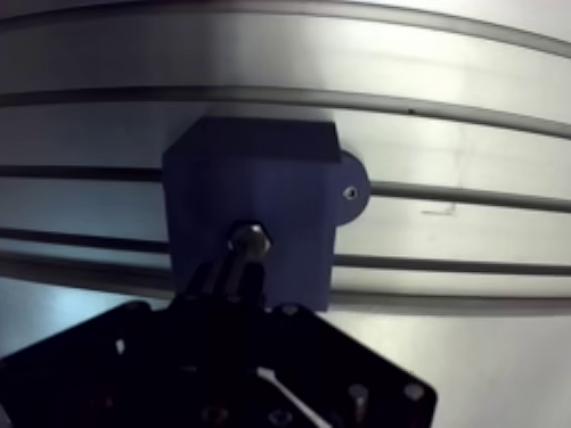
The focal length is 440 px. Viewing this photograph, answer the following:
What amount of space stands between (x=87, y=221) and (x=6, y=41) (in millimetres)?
133

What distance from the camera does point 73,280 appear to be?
0.285m

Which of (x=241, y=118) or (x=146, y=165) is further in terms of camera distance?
(x=146, y=165)

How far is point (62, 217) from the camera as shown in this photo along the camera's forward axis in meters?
0.272

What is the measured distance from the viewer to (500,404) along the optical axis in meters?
0.311

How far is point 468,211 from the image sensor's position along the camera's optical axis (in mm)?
251

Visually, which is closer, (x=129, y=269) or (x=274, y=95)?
(x=274, y=95)

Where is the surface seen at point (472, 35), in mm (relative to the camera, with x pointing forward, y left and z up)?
(208, -100, 98)

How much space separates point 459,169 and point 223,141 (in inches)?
5.40

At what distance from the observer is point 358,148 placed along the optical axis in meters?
0.240

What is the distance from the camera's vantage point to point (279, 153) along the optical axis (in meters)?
0.183

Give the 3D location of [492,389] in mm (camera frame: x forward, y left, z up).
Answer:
(303, -166, -142)

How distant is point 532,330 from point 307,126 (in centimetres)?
22.1

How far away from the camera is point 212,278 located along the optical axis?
0.511ft

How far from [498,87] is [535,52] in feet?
0.104

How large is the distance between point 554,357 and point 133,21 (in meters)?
0.379

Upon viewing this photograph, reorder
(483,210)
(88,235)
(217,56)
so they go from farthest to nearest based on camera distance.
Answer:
(88,235) > (483,210) > (217,56)

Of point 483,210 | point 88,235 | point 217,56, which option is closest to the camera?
point 217,56

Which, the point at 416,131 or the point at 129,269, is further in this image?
the point at 129,269

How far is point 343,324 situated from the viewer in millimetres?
283

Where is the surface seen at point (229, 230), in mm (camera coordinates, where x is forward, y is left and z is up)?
(188, 24, -7)

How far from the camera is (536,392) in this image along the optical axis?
0.998ft

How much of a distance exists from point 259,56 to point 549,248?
22.4 cm
